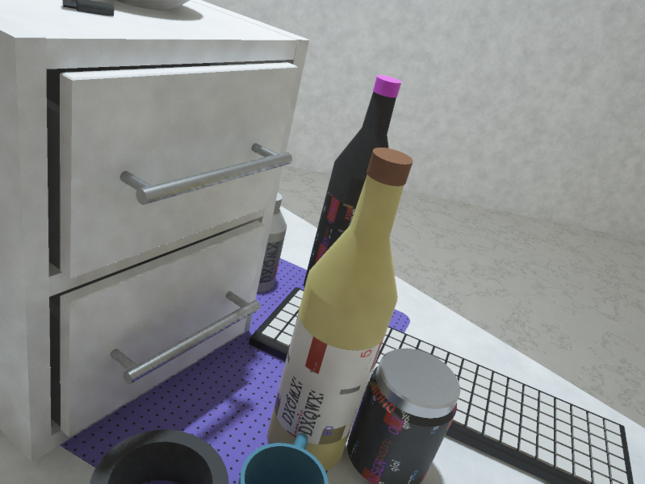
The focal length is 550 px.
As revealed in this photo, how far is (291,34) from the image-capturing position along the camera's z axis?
504 mm

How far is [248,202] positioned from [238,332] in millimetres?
173

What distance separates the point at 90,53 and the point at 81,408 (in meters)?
0.29

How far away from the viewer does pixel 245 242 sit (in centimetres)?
54.5

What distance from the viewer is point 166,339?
51.1cm

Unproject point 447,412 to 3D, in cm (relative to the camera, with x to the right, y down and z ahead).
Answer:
(10.8, 14.7, 47.2)

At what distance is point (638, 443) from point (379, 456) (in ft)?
1.18

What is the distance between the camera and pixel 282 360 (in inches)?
24.81

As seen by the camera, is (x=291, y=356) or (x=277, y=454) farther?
(x=291, y=356)

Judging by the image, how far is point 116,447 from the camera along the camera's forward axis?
0.43 m

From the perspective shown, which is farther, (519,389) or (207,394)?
(519,389)

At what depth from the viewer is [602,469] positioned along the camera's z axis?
57.1 centimetres

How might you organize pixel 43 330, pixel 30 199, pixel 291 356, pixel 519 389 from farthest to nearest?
pixel 519 389 > pixel 291 356 > pixel 43 330 > pixel 30 199

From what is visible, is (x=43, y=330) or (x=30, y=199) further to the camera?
(x=43, y=330)

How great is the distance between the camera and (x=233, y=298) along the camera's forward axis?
55.6 cm

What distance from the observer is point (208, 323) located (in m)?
0.56

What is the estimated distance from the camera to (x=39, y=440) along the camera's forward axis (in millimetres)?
449

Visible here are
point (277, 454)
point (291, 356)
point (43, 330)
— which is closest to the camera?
point (43, 330)

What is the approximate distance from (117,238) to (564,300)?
2.59m

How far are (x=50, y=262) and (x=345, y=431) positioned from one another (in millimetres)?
286

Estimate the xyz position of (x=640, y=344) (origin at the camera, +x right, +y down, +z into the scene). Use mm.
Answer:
(1404, 454, 2421)

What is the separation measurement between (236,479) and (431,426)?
17.7 centimetres

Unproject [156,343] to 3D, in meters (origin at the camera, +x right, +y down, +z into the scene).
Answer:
(-0.151, 0.092, 0.500)
